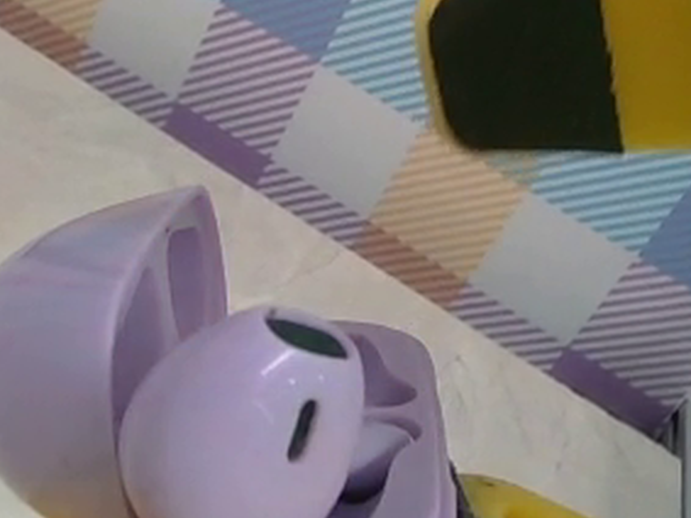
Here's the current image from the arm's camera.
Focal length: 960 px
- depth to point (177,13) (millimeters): 713
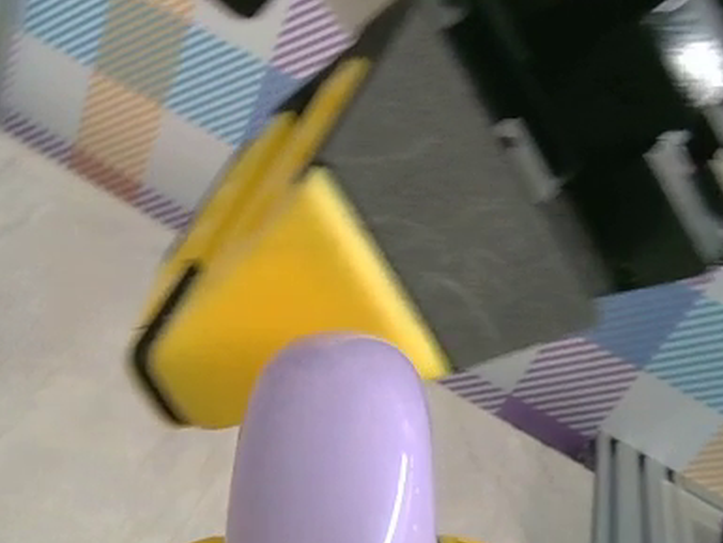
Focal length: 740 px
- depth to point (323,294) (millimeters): 100
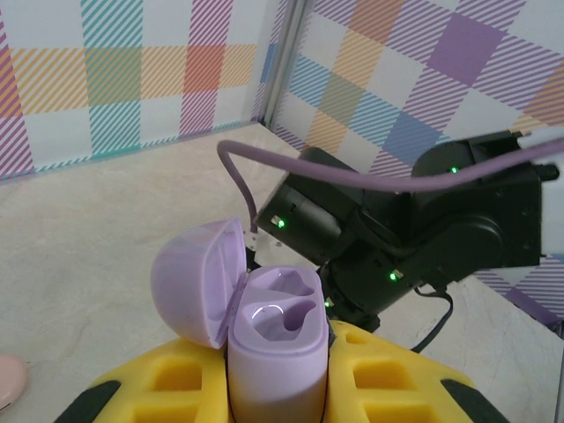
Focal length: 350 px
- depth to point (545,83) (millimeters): 518
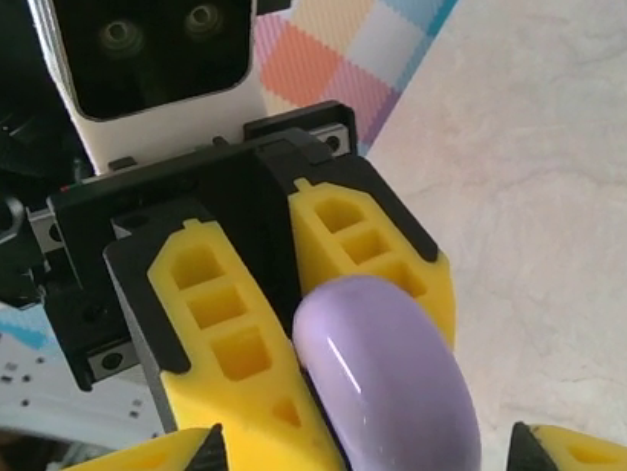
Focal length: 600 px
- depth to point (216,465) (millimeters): 89
